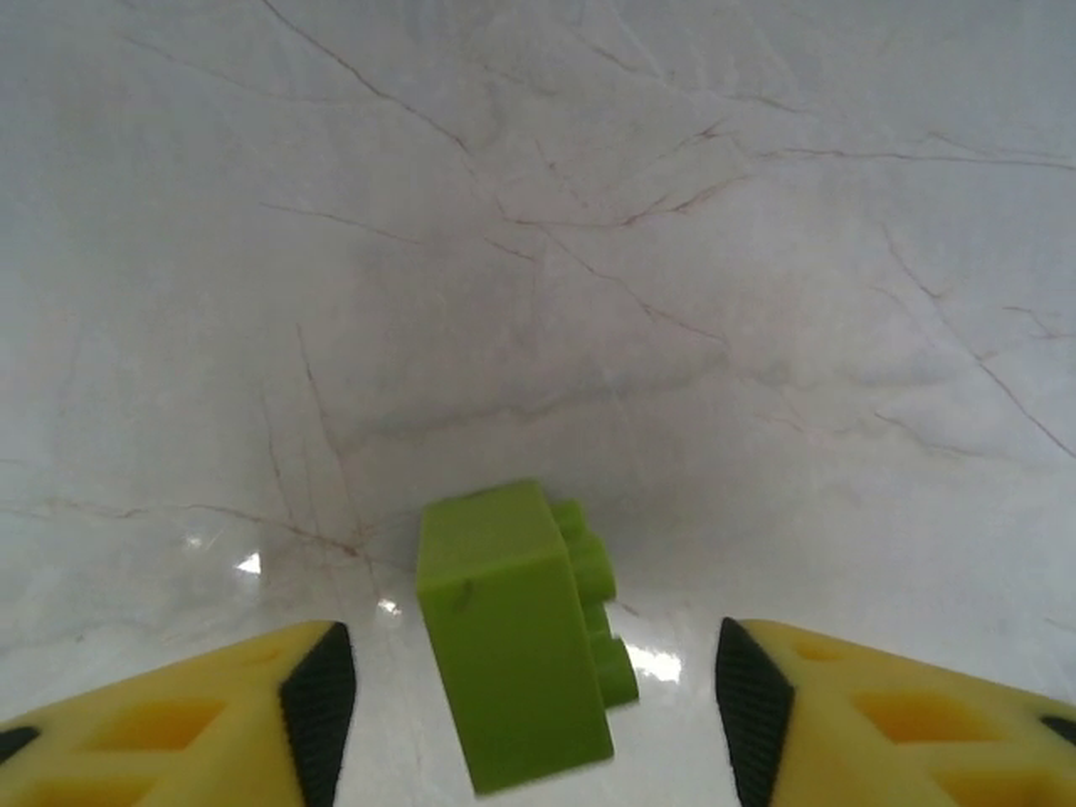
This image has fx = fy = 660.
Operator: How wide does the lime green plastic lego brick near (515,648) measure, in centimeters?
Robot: Edge to edge, the lime green plastic lego brick near (515,648) spans 2.4cm.
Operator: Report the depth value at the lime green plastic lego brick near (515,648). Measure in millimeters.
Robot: From the viewpoint of this photo, the lime green plastic lego brick near (515,648) is 81mm away.
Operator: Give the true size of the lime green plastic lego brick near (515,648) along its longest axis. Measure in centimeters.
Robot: Lengthwise, the lime green plastic lego brick near (515,648) comes in at around 4.2cm.
